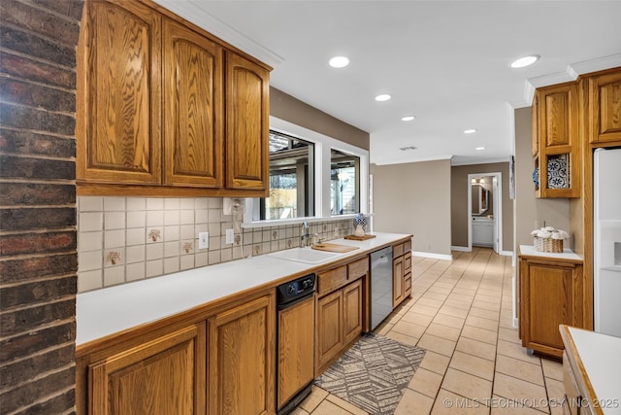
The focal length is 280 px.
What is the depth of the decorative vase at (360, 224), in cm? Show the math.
Edges: (360, 212), (360, 236)
True size ≈ 30.9 cm
Size in pixels = 236 - 212 = 24 px
Distance = focal length · true size / size in pixels = 280 · 30.9 / 24 = 360.5 cm
